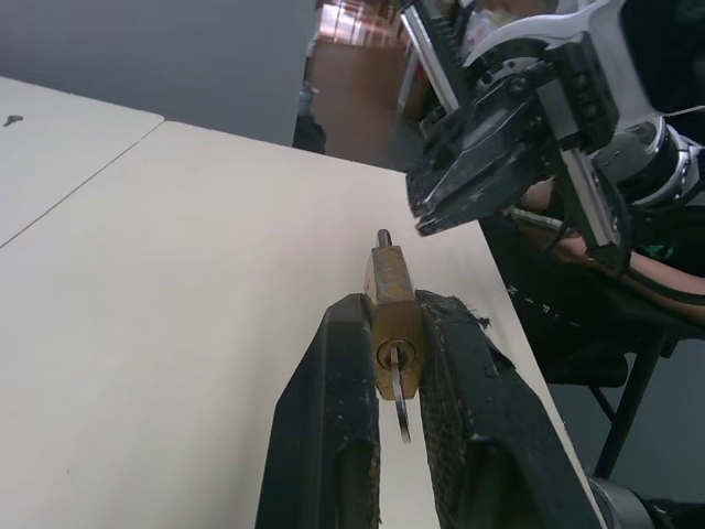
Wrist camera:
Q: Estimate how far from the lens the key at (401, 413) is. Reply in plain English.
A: The key at (401, 413) has a depth from the camera of 9.6 cm.
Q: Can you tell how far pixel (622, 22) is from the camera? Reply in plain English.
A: Along the camera's viewing axis, pixel (622, 22) is 14.3 cm out.
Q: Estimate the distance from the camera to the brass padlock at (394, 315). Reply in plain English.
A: The range from the camera to the brass padlock at (394, 315) is 8.6 cm.
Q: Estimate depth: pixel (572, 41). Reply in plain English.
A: By my estimate, pixel (572, 41) is 14.6 cm from the camera.
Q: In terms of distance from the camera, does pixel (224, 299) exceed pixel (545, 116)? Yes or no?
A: yes
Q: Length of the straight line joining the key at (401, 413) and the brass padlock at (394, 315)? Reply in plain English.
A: The distance from the key at (401, 413) to the brass padlock at (394, 315) is 2.5 cm.
